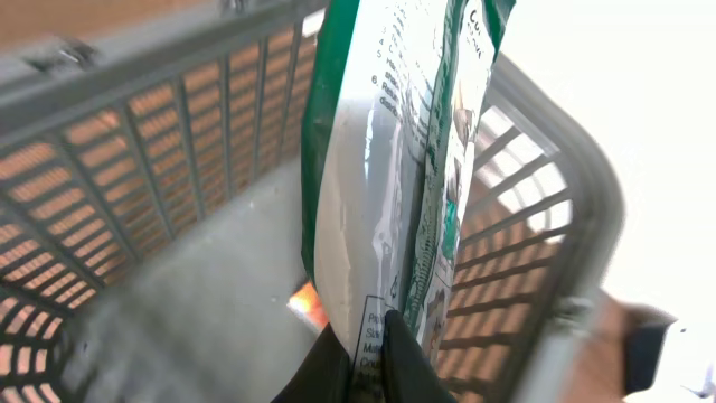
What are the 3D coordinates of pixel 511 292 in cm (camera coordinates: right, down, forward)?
(11.6, 7.0, 27.9)

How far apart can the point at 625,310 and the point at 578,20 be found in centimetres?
48.0

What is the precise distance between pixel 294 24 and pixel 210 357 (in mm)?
313

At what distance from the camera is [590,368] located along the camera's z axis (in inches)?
21.01

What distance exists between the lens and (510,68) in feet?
1.016

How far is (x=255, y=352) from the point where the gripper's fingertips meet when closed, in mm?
316

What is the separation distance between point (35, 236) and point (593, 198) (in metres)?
0.387

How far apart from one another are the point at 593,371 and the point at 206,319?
1.789 ft

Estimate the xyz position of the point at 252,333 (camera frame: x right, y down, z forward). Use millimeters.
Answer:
(-112, 135, 374)

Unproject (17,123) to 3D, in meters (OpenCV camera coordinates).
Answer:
(-0.163, -0.037, 0.171)

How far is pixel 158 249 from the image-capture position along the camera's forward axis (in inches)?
14.18

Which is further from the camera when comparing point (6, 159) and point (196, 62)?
point (196, 62)

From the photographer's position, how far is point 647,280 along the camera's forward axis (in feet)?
1.829

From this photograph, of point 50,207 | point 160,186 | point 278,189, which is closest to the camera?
point 50,207

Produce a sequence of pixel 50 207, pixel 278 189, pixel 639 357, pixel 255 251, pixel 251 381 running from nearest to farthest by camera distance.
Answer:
pixel 50 207 → pixel 251 381 → pixel 255 251 → pixel 278 189 → pixel 639 357

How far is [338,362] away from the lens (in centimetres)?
6.7

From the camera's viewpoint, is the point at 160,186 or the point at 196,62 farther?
the point at 160,186

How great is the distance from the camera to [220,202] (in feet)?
1.298

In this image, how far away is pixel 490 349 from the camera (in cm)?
25.1

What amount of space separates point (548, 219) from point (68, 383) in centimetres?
43.1

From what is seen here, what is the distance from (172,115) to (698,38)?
1.657 feet

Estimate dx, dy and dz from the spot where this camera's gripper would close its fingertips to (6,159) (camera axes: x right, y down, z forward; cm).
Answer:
(-17.5, -5.5, 8.4)

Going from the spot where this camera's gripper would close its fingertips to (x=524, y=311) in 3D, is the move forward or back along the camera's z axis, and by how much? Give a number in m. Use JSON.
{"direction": "forward", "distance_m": 0.154}

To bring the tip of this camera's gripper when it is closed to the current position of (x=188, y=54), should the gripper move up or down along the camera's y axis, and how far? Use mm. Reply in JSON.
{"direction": "up", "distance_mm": 124}

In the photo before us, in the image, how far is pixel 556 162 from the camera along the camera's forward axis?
0.303m

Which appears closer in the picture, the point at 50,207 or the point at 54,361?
the point at 50,207

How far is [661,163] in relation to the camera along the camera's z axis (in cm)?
45.2
